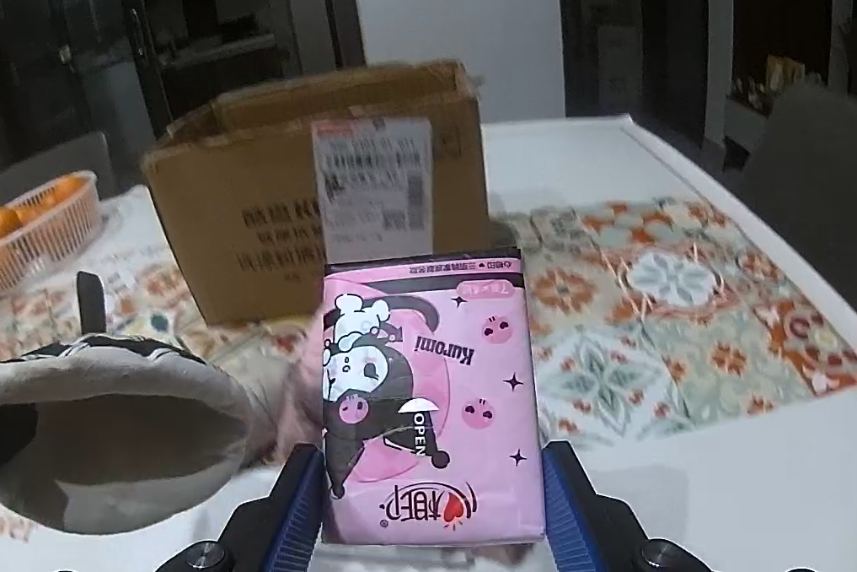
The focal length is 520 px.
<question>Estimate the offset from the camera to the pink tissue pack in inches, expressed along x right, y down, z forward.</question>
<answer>(0.0, 0.5, 4.6)</answer>
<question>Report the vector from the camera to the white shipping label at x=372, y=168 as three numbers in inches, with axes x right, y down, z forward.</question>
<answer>(-1.4, -3.6, 12.3)</answer>
